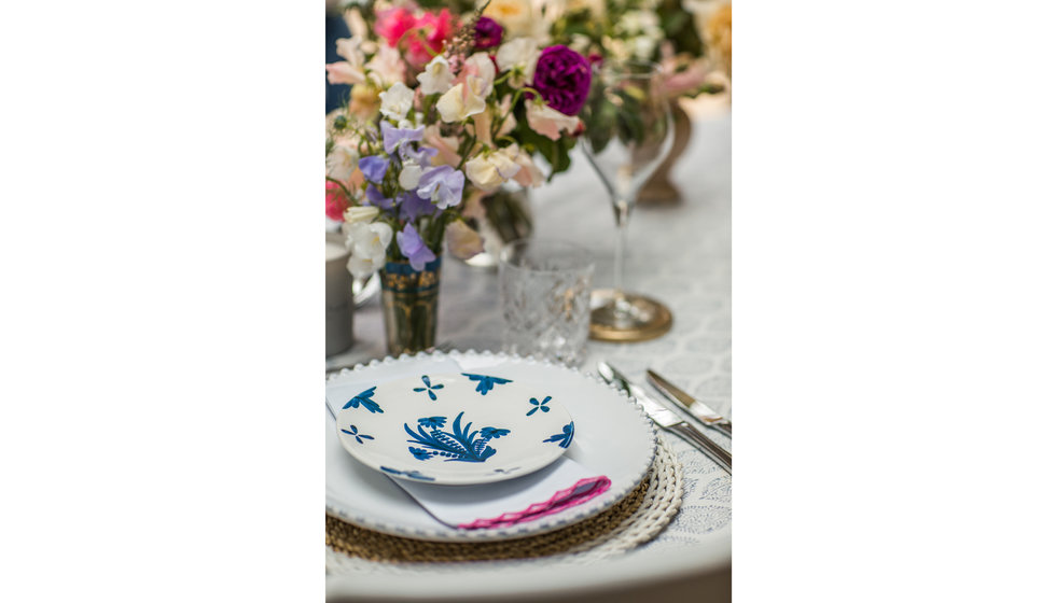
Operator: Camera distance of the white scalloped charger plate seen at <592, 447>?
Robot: 91.4 cm
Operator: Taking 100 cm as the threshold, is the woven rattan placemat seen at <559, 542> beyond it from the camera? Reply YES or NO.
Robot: NO
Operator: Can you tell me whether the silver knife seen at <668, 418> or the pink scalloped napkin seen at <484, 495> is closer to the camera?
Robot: the pink scalloped napkin
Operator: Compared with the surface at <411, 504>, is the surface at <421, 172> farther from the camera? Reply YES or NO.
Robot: YES
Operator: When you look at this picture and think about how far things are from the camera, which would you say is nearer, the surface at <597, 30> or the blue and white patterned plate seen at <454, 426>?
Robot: the blue and white patterned plate seen at <454, 426>
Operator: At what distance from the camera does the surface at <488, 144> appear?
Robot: 105.7 cm
